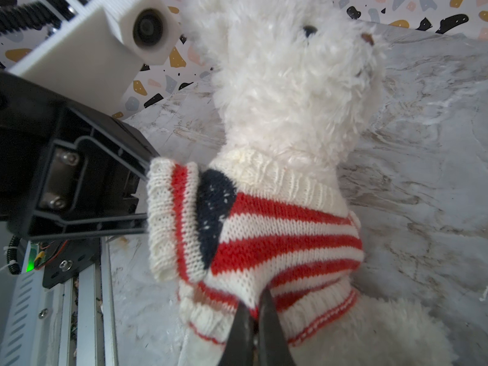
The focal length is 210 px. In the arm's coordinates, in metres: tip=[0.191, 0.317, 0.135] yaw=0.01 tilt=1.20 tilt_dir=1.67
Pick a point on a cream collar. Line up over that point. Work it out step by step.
Cream collar: at (278, 177)
Where the gripper would land: (253, 298)
Gap right in the image: about 0.018 m
Gap up in the image: about 0.045 m
Image right, in the arm's axes = (cos(yaw), sin(yaw)) = (cos(0.01), sin(0.01)) = (1.000, 0.010)
Image up, in the arm's axes = (-sin(yaw), cos(yaw)) = (-0.010, 1.000)
Move = gap right * image right + gap up * image up = 0.018 * (1.000, 0.010) + 0.045 * (-0.010, 1.000) = (0.018, 0.045) m
Goal = tip + move = (0.191, 0.317) + (0.018, 0.045) = (0.209, 0.362) m
Length of the move = sqrt(0.018^2 + 0.045^2) = 0.048 m
Lined up before moving (within 0.02 m)? 0.048 >= 0.02, so no
